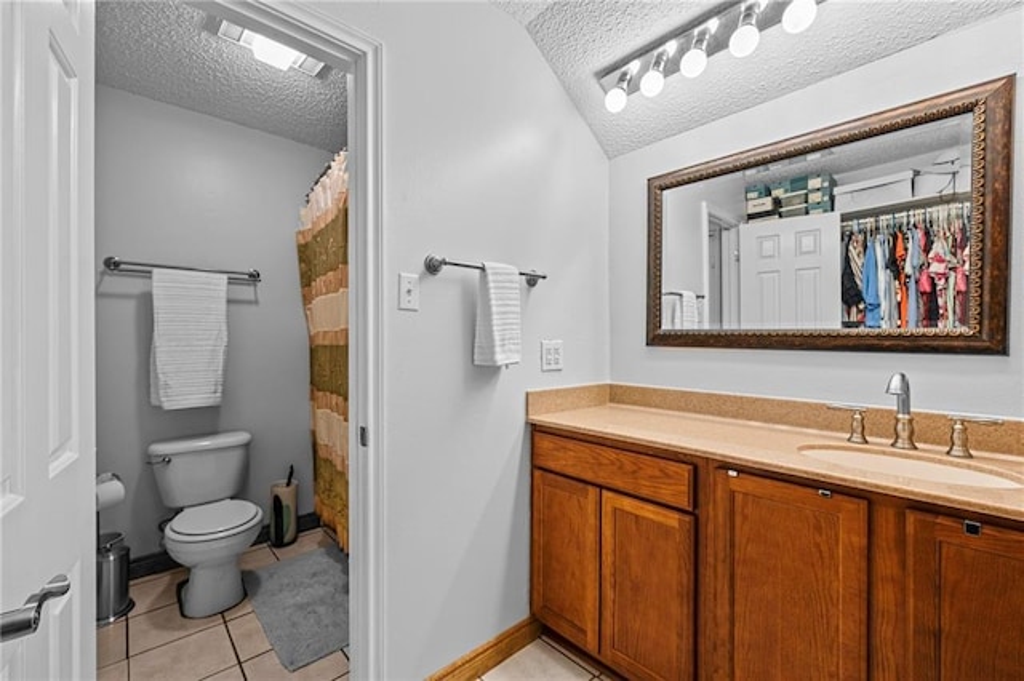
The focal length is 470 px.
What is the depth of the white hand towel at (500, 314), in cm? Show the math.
Edge pixels: (497, 263), (497, 366)
Actual size ~ 34.9 cm
Apparent size = 366 - 263 = 103 px
Distance from the camera = focal length * actual size / apparent size = 470 * 34.9 / 103 = 159.3 cm
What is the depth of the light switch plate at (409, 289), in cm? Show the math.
Edge pixels: (408, 273), (408, 311)
Actual size ~ 11.7 cm
Apparent size = 311 - 273 = 38 px
Distance from the camera = focal length * actual size / apparent size = 470 * 11.7 / 38 = 144.7 cm
